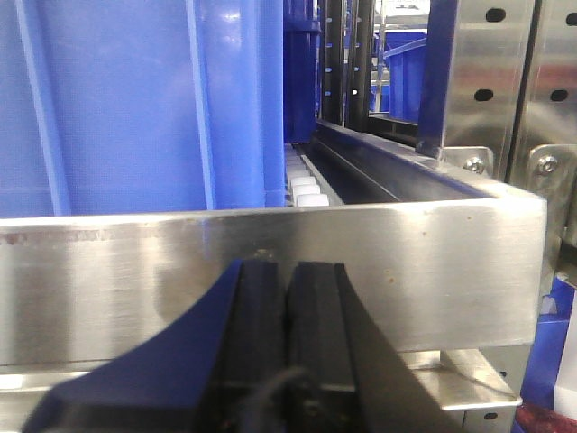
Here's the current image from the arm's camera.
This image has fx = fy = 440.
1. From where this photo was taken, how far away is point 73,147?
About 8.0 inches
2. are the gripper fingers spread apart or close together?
close together
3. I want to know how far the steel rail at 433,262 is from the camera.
About 7.8 inches
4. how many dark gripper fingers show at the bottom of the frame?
two
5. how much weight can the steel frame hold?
Can't tell its load rating from a photo.
